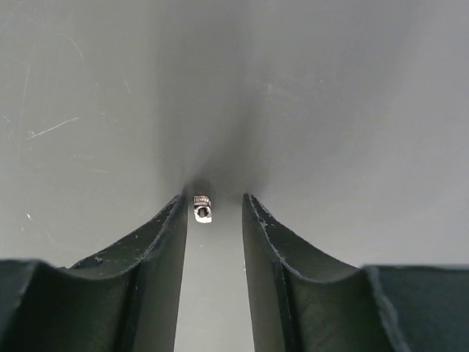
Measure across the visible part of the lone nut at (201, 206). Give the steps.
Physical size ~ 1.3 cm
Edges: (201, 194), (203, 222)
Size in the image = sqrt((203 - 201)**2 + (222 - 194)**2) = 28 px
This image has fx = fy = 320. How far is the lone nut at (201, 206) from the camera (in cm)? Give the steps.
Distance = focal length * physical size / size in the image = 320 * 1.3 / 28 = 14.9 cm
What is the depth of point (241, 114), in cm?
13.3
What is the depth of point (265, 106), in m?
0.132
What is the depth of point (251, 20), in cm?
11.6
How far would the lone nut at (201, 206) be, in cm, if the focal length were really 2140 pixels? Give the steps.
Distance = focal length * physical size / size in the image = 2140 * 1.3 / 28 = 99.4 cm
